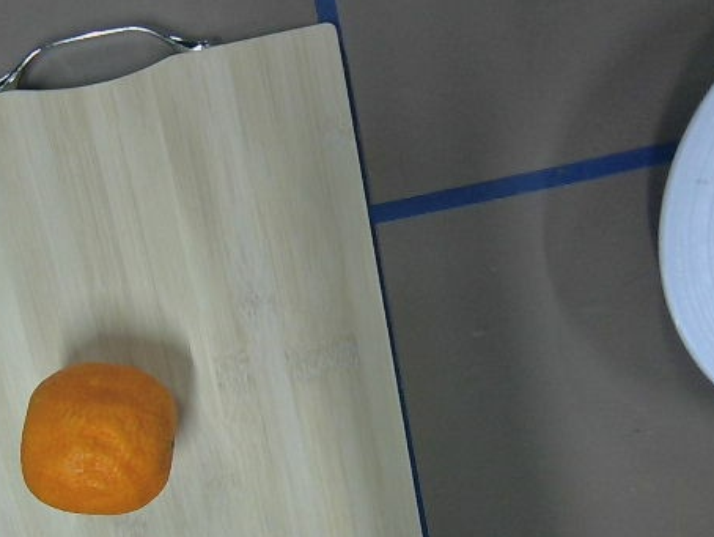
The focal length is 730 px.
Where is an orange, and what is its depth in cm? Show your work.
Pixel: (99, 421)
Opposite edges: (22, 430), (172, 447)
Apparent size = √((172 - 22)² + (447 - 430)²) = 151 px
True size ≈ 7.0 cm
Depth = focal length · true size / apparent size = 730 · 7.0 / 151 = 33.8 cm
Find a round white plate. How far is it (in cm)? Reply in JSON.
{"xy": [711, 213], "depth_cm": 34.0}
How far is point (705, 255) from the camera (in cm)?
34.5
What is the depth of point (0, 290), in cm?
38.4
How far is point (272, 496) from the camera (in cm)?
40.9
